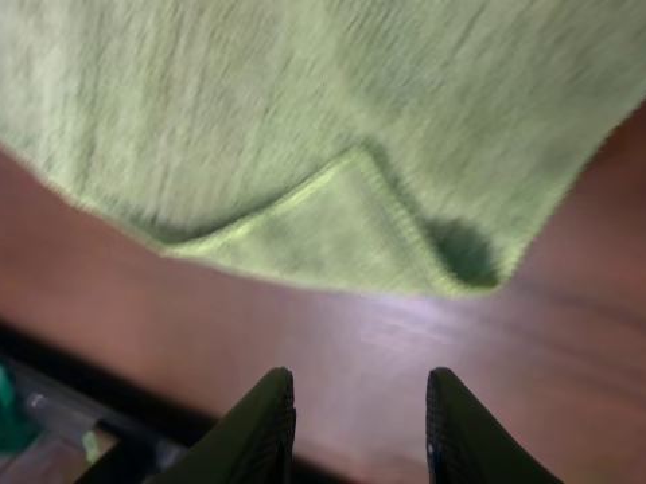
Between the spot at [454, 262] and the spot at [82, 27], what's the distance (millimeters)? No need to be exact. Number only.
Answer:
170
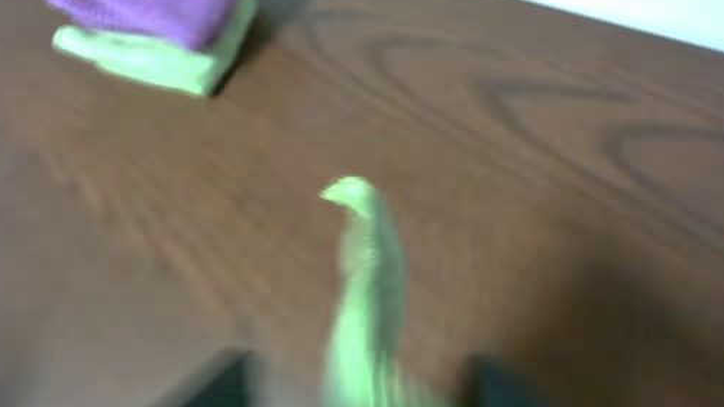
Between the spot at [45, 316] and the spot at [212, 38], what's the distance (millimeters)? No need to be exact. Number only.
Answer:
257
